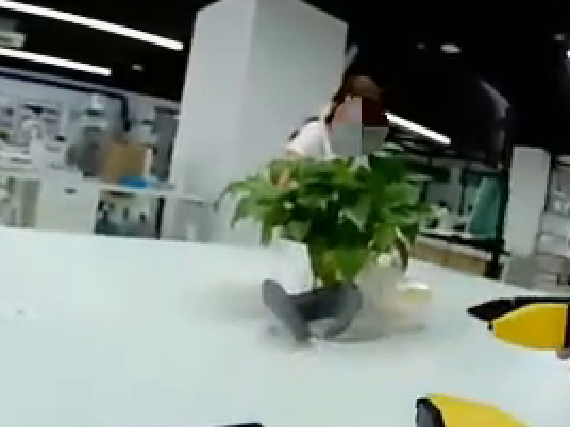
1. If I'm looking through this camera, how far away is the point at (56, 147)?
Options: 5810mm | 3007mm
3007mm
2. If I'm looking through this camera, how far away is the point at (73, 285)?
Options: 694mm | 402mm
694mm
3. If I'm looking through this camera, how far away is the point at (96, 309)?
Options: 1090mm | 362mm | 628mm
628mm
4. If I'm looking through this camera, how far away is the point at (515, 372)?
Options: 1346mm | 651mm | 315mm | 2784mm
651mm
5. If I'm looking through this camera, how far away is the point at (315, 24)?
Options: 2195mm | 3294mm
3294mm
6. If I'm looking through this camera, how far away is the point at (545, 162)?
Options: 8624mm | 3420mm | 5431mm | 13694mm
5431mm
